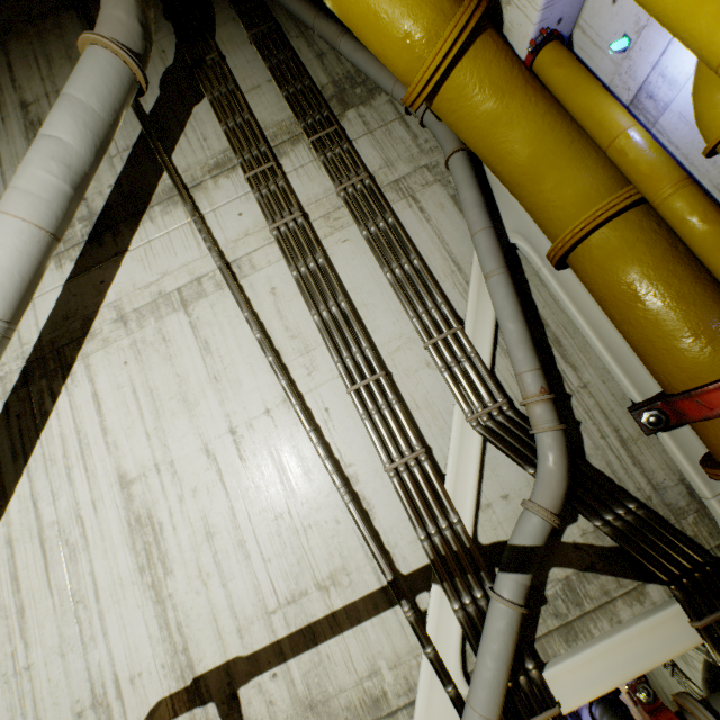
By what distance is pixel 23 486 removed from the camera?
12.9 ft

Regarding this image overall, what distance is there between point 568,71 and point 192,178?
4282 millimetres

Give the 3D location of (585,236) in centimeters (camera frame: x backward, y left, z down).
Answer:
(-305, -191, -104)

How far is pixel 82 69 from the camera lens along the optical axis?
3570 millimetres

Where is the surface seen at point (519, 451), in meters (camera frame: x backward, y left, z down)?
(-3.33, -1.47, 0.85)

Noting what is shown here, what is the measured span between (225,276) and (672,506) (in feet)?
16.2

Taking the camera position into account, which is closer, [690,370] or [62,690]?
[690,370]

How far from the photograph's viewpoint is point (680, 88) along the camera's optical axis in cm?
254

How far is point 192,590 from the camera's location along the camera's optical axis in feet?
11.3

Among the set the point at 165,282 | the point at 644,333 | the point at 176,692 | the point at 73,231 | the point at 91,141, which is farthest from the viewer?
the point at 73,231

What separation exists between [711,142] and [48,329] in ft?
20.9

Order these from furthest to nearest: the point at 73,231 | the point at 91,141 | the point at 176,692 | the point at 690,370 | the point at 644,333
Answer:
the point at 73,231 > the point at 91,141 > the point at 176,692 > the point at 644,333 > the point at 690,370

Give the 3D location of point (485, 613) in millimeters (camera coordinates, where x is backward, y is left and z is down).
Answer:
(-3016, -1051, 2125)

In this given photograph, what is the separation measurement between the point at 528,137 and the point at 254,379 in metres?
3.48

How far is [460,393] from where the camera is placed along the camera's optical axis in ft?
11.4

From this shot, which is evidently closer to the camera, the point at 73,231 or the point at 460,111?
the point at 460,111

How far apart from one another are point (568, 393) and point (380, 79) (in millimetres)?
4170

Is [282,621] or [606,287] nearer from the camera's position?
[606,287]

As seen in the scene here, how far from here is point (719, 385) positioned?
2.55 meters

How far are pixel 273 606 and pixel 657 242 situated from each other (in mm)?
4521

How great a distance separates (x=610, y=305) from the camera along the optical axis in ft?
10.2

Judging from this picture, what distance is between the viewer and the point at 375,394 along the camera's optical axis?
3.59 m

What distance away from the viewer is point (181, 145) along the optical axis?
16.1ft
